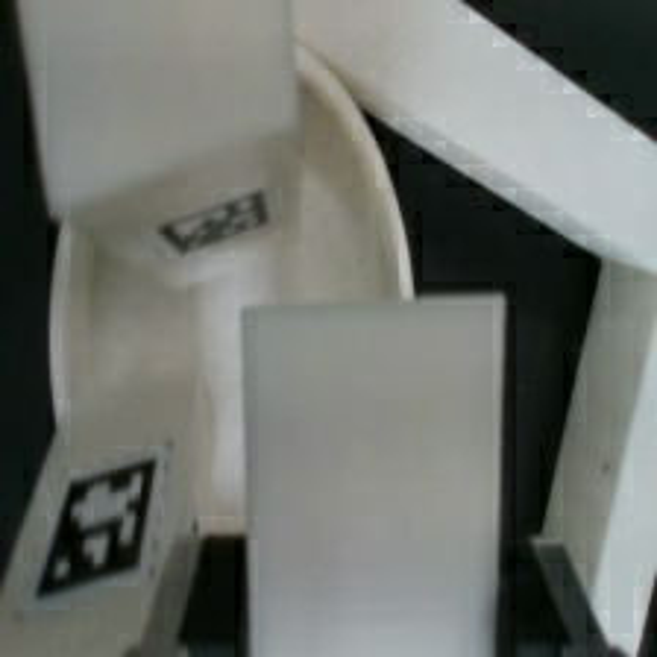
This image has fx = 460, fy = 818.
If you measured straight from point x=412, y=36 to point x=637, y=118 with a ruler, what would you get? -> 3.8 inches
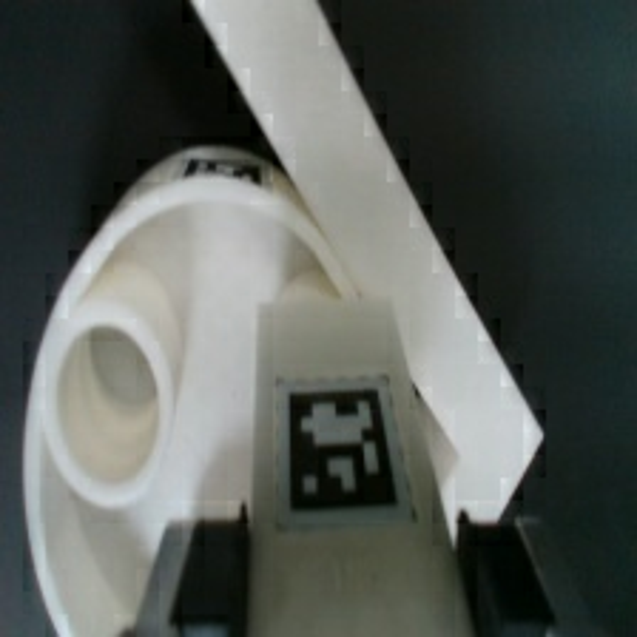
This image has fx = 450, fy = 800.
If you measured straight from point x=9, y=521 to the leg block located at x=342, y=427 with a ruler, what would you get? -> 5.1 inches
